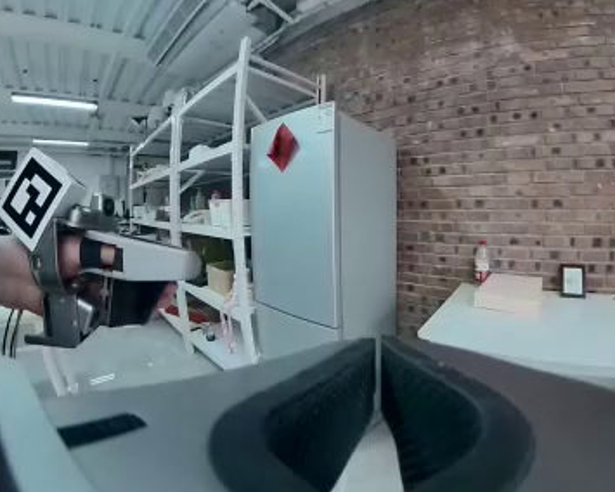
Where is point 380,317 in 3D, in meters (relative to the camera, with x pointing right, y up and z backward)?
(0.351, -0.368, -1.266)

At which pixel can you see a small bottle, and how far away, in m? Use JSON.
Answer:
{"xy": [479, 264], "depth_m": 1.048}

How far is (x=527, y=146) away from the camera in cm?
85.0

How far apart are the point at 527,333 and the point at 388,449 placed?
892mm

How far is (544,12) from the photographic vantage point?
612 mm

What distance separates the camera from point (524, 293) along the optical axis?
2.545ft

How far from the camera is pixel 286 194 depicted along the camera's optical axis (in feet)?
3.539

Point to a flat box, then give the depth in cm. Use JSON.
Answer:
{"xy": [510, 293], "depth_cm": 80.9}

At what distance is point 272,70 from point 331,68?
1.497ft

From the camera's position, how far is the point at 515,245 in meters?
0.967

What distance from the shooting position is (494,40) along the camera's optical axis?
832 millimetres

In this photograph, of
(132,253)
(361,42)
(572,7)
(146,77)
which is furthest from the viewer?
(146,77)

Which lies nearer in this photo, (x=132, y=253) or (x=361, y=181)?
(x=132, y=253)

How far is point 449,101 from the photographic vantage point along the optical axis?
106.8 cm

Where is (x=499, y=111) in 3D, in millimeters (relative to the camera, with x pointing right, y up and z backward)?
(884, 630, -905)

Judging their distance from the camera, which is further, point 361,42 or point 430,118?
point 361,42

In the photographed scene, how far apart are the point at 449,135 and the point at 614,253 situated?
98.3cm

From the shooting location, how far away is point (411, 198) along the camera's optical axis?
1.314 metres

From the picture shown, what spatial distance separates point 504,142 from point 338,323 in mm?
1107
